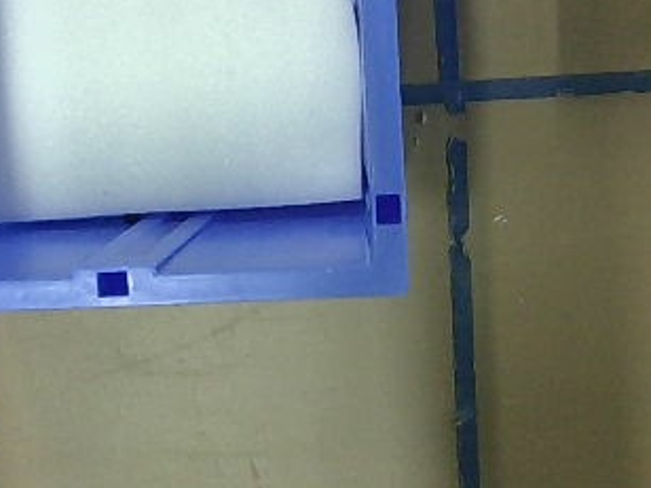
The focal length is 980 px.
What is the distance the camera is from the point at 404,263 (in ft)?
1.085

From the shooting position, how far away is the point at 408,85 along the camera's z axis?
0.454m

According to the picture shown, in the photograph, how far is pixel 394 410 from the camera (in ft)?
1.574

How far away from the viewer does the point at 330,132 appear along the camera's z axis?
42.5 cm

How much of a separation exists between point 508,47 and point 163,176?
0.554ft

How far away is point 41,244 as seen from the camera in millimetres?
407

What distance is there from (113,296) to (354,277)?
0.082 meters

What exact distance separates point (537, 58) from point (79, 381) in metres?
0.270

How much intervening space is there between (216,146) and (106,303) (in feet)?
0.381

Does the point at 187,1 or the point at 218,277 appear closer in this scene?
the point at 218,277

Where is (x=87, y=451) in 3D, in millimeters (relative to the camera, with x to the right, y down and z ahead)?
(-118, 102, 490)

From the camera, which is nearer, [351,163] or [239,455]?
[351,163]

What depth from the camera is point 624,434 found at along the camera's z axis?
0.477 m

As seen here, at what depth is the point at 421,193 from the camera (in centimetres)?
46.2

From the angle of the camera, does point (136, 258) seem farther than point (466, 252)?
No

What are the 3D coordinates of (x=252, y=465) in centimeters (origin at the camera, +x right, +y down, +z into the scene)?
(-3.6, 10.9, 48.7)

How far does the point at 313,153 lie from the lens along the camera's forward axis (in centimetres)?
42.7

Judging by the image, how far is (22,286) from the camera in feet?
1.097

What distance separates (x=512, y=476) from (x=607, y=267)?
112mm

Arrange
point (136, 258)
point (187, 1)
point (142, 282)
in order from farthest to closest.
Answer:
point (187, 1) > point (136, 258) > point (142, 282)

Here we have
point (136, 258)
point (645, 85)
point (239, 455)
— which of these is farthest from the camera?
point (239, 455)

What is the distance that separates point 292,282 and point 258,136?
112 mm

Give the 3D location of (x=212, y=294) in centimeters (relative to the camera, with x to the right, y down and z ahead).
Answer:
(-3.8, 1.7, 33.3)
